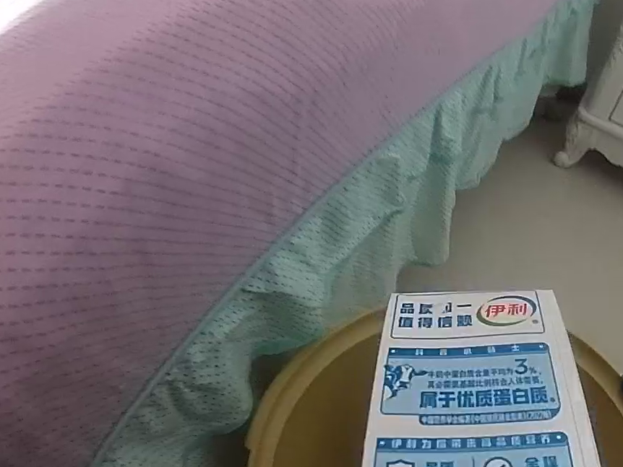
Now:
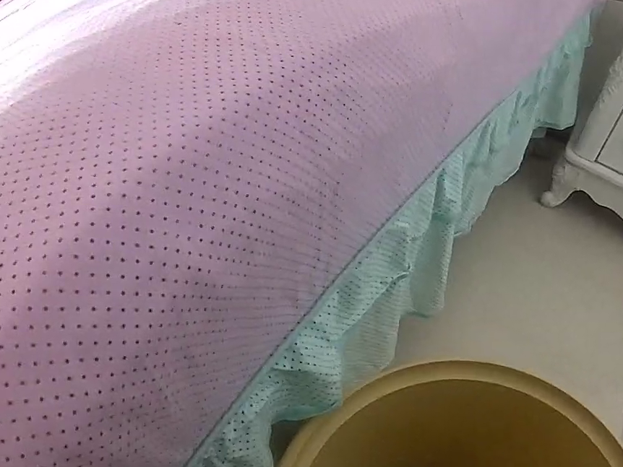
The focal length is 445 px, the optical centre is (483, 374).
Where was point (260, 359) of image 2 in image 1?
[230, 275]
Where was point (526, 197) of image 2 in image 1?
[539, 158]
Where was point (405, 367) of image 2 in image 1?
hidden
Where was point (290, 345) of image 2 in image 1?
[265, 265]
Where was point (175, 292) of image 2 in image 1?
[129, 175]
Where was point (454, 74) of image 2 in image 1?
[447, 4]
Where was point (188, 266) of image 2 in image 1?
[144, 150]
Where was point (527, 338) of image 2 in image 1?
hidden
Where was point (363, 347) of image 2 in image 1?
[359, 290]
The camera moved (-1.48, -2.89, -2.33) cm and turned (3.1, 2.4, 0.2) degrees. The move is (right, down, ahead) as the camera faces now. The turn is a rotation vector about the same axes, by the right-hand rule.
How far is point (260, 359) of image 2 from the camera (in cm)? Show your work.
Same point in image 1: (230, 275)
Lens distortion: too large to triangulate
Depth ≈ 20.3 cm
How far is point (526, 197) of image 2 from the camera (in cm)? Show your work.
Same point in image 1: (539, 158)
Lens distortion: too large to triangulate
Depth ≈ 91.5 cm
